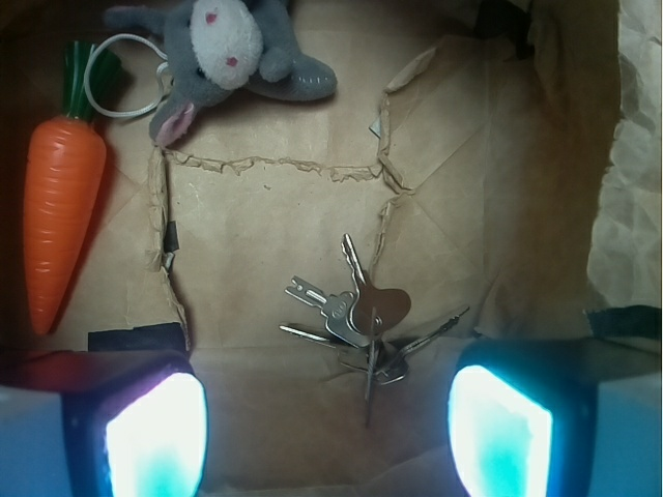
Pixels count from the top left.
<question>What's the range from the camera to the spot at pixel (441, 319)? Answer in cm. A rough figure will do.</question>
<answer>Roughly 17 cm</answer>
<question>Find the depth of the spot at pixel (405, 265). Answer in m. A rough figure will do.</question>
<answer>Roughly 0.17 m</answer>
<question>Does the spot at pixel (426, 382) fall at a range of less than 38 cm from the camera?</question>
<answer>Yes</answer>
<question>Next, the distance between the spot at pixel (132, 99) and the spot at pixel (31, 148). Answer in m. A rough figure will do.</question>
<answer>Roughly 0.05 m</answer>
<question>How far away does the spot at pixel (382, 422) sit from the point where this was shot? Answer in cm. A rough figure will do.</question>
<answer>Roughly 14 cm</answer>
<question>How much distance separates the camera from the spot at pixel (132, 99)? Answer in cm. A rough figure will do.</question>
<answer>Roughly 15 cm</answer>
